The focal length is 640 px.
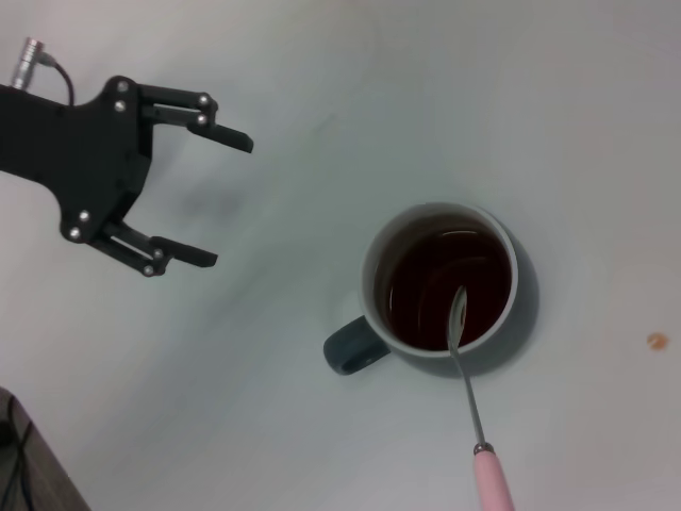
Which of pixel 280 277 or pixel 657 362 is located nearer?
pixel 657 362

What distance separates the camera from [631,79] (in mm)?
394

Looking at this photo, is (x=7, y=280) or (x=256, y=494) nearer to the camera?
(x=256, y=494)

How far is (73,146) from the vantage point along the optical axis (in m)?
0.326

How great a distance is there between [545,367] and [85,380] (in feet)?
1.029

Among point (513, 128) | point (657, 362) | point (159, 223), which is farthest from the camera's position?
point (159, 223)

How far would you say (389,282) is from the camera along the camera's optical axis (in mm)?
355

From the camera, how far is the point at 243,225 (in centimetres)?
45.4

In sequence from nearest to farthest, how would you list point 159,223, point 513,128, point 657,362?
point 657,362
point 513,128
point 159,223

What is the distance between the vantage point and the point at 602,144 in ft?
1.282

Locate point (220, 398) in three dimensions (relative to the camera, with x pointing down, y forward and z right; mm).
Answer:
(94, 427, -84)

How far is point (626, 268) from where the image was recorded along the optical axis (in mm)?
371

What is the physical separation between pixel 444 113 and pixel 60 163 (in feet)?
0.773

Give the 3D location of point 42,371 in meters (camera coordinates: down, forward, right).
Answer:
(0.083, 0.475, -0.223)

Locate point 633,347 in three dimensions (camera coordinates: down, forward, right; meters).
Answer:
(0.050, 0.360, 0.158)

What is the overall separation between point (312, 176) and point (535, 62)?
0.535 feet

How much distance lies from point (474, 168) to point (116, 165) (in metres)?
0.215

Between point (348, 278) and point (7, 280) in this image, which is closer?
point (348, 278)

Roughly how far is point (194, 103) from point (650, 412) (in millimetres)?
293

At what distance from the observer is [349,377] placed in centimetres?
40.4

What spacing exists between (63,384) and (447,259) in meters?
0.293

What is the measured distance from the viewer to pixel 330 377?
40.8 centimetres

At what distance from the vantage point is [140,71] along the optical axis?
0.515 metres
